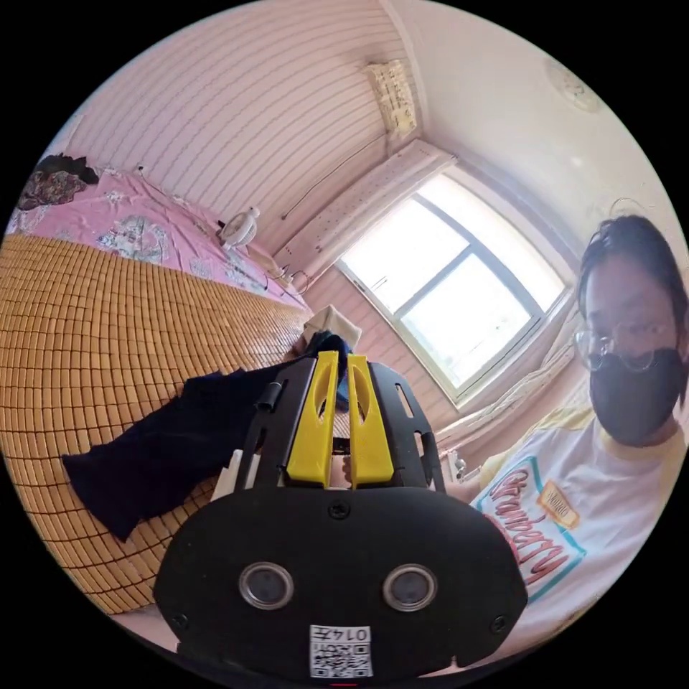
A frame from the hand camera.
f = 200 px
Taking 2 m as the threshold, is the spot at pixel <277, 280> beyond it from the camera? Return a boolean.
False
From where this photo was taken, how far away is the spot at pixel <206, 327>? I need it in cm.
52.7 cm
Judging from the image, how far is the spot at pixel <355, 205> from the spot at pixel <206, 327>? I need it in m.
2.116 m
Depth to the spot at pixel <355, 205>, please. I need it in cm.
189.0 cm
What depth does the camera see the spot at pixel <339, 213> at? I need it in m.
1.936 m
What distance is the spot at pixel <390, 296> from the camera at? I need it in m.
2.022 m
